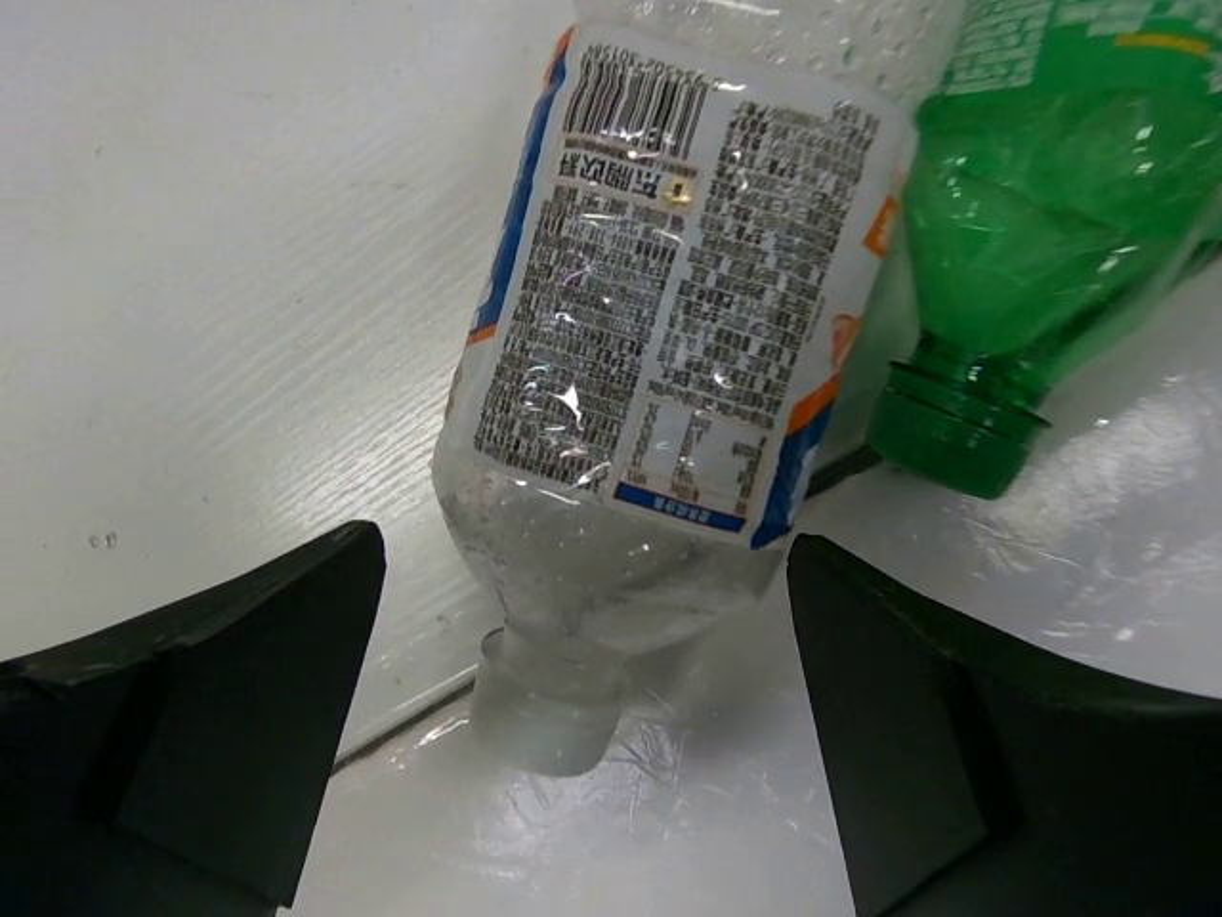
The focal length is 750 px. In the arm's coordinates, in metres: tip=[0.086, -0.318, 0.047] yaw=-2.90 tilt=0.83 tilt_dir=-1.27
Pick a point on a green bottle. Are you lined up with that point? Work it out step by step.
Green bottle: pixel (1062, 191)
Going straight down, the gripper lands at: (580, 549)
Gap right in the image: about 0.082 m
Gap up in the image: about 0.063 m
Image right, in the arm's axes = (cos(yaw), sin(yaw)) = (cos(-2.90), sin(-2.90)) = (-0.971, -0.239)
Image up, in the arm's axes = (-sin(yaw), cos(yaw)) = (0.239, -0.971)
Move = gap right * image right + gap up * image up = 0.082 * (-0.971, -0.239) + 0.063 * (0.239, -0.971) = (-0.065, -0.081) m
Target = tip + move = (0.086, -0.318) + (-0.065, -0.081) = (0.021, -0.399) m
Distance to move = sqrt((-0.065)^2 + (-0.081)^2) = 0.104 m
Lined up (within 0.02 m)? 0.104 >= 0.02, so no
